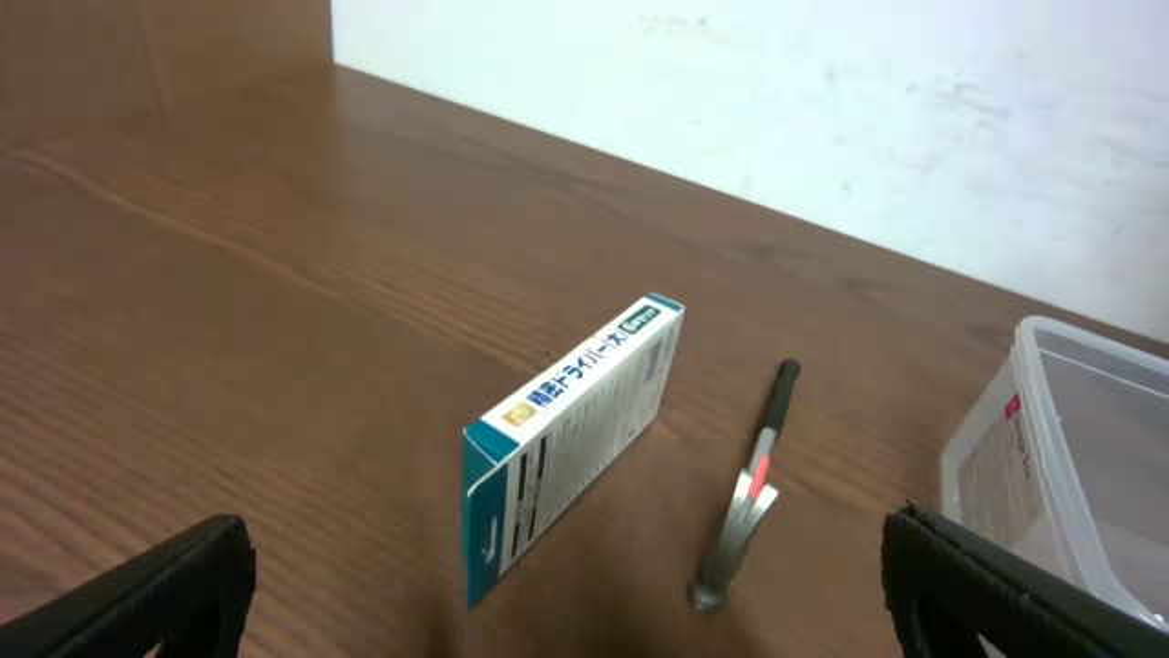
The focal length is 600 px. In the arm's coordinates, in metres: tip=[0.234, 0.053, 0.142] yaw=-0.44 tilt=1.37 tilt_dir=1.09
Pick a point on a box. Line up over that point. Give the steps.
Box: at (554, 432)
Going straight down, the gripper lands: below the image
Offset right in the image ≈ 0.005 m
Offset up in the image ≈ 0.100 m
Image right, in the arm's axes = (cos(yaw), sin(yaw)) = (cos(-0.44), sin(-0.44)) = (0.905, -0.426)
Image up, in the arm's axes = (-sin(yaw), cos(yaw)) = (0.426, 0.905)
Move = offset right * image right + offset up * image up = 0.005 * (0.905, -0.426) + 0.100 * (0.426, 0.905) = (0.047, 0.088) m
Goal = tip + move = (0.234, 0.053) + (0.047, 0.088) = (0.281, 0.141) m
Distance to move = sqrt(0.047^2 + 0.088^2) = 0.100 m
Lined up before the move (within 0.02 m)? 0.100 >= 0.02, so no
